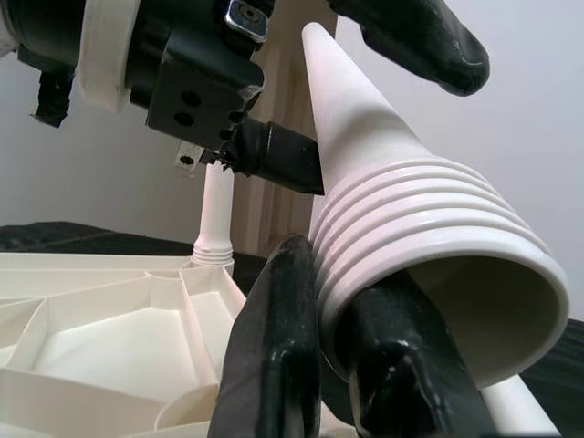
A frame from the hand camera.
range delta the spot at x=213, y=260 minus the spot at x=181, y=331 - 8.4 cm
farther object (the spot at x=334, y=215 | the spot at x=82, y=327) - the spot at x=82, y=327
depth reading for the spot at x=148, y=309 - 41.1 cm
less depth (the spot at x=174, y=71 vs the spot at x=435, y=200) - the spot at x=435, y=200
